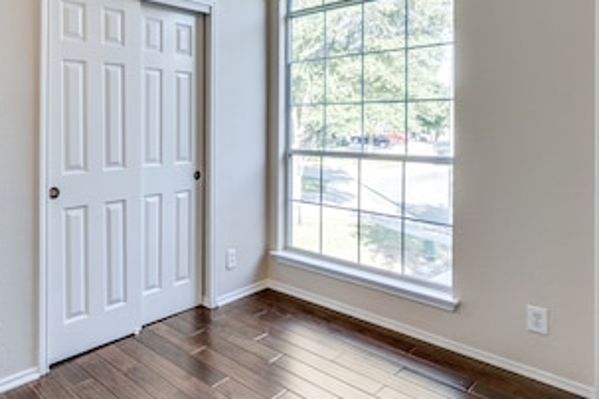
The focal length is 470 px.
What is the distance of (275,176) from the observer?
3435mm

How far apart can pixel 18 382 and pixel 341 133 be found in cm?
226

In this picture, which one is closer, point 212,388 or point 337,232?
point 212,388

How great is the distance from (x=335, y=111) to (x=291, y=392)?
65.8 inches

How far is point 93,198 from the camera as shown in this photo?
2.35 metres

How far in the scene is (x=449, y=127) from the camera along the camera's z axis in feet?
9.05

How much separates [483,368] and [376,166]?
1131mm

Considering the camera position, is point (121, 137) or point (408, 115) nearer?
point (121, 137)

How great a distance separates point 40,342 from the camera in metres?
2.15

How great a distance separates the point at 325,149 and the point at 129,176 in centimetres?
134

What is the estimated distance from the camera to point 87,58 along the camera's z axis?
2181mm

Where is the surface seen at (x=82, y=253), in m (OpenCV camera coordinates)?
(-1.14, 0.28, 2.34)

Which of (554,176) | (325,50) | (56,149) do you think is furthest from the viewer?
(325,50)

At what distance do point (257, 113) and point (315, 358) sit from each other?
63.0 inches

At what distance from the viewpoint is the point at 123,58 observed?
2.35m

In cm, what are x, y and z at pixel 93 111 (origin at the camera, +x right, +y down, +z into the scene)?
(-108, -46, 227)

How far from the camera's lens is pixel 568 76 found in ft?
7.93

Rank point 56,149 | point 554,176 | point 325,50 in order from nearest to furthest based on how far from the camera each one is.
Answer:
point 56,149, point 554,176, point 325,50

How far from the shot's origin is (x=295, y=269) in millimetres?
3408

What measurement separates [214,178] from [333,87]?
3.22 feet

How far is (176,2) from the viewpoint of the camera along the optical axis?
258 centimetres

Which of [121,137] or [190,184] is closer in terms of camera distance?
[121,137]

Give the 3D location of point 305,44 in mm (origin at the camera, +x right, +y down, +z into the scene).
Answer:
(25, -1093, 3227)
